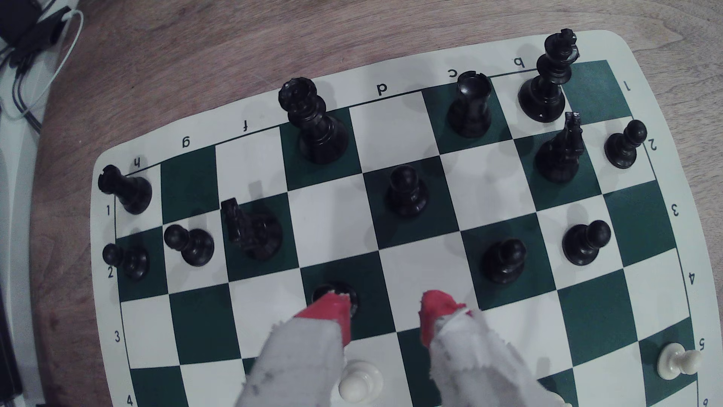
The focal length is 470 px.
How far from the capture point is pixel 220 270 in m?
0.22

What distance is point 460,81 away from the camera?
0.19m

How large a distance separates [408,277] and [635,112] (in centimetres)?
15.4

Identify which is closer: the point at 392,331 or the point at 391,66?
the point at 392,331

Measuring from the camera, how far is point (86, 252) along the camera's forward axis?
233mm

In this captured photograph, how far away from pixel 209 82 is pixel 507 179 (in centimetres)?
17.8

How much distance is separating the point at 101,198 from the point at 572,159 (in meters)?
0.26

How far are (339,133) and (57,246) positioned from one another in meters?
0.21

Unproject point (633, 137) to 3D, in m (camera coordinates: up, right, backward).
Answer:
(0.035, 0.119, -0.185)

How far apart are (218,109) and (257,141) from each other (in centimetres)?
3.6

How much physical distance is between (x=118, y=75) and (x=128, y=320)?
0.17 meters

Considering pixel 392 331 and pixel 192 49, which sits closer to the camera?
pixel 392 331

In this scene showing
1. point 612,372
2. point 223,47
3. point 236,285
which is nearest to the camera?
point 612,372

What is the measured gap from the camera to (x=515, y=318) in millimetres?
195

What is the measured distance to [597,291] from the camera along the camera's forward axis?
19.3 centimetres

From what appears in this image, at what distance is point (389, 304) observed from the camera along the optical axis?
204mm

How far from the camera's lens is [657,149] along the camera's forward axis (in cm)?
20.7

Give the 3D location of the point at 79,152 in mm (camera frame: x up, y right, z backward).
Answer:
(43, -209, -255)

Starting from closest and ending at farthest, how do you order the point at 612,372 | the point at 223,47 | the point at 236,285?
the point at 612,372, the point at 236,285, the point at 223,47

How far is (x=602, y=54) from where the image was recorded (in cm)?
22.6

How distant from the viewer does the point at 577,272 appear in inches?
7.76

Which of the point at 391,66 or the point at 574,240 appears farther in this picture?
the point at 391,66

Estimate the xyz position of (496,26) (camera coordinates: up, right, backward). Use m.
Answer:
(0.106, 0.067, -0.239)
